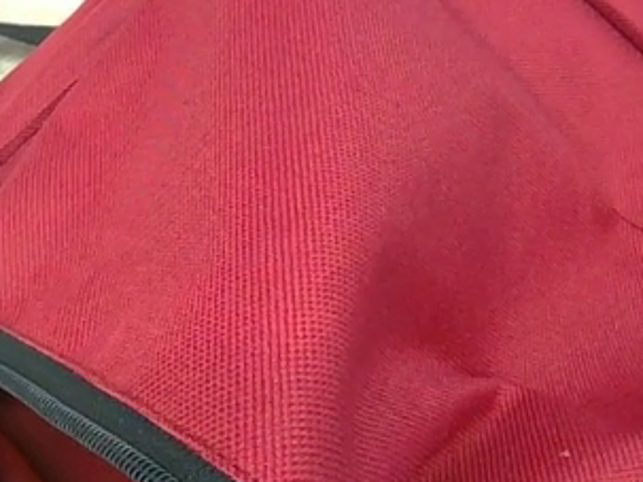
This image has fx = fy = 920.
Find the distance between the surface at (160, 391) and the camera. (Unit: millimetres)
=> Roughly 154 millimetres.
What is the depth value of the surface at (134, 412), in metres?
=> Depth: 0.151 metres.
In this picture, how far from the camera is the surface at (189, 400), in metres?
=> 0.152 metres from the camera.
